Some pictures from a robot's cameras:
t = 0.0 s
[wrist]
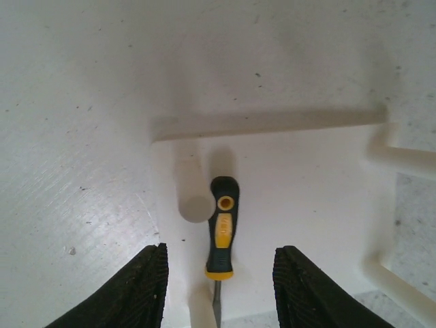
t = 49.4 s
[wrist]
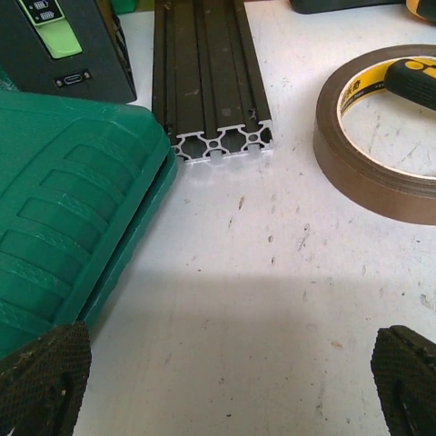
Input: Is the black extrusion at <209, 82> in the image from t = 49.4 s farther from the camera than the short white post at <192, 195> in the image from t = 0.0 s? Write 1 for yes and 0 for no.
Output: 1
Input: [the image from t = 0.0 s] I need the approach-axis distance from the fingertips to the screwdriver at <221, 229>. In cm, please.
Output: 4.1
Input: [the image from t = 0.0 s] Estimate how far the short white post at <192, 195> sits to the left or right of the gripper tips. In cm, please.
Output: left by 1.2
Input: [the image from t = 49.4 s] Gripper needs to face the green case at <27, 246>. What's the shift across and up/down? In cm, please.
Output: left by 6.7; up by 1.5
